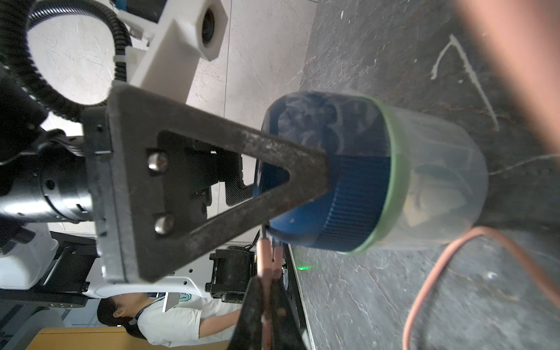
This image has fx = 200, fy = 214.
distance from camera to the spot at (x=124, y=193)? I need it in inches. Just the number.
2.5

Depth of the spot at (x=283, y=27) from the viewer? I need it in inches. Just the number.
18.7

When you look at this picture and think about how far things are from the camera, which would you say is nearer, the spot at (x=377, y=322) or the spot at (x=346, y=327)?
spot at (x=377, y=322)

